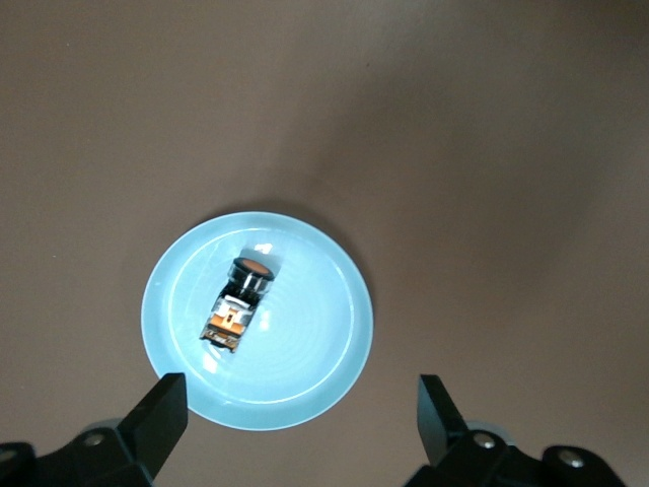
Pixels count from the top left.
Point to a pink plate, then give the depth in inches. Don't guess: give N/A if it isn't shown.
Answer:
N/A
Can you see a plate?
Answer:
yes
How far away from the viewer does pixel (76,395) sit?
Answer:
13.5in
